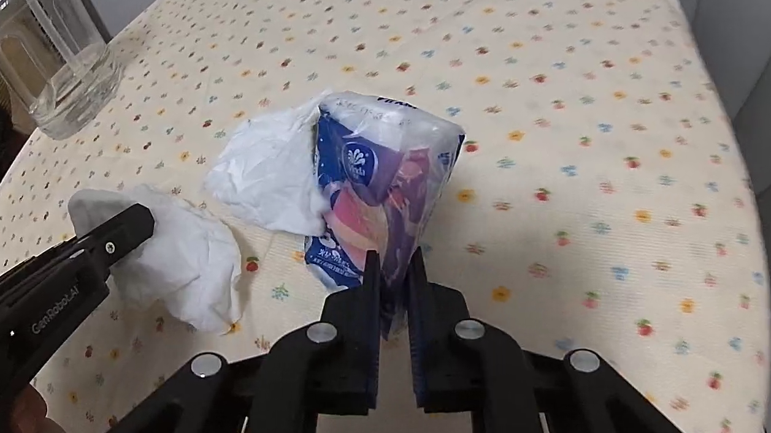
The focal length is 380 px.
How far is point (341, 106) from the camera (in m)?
0.140
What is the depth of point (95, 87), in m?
0.290
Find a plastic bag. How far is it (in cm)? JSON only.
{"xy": [387, 158], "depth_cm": 12.4}
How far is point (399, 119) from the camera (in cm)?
13.1
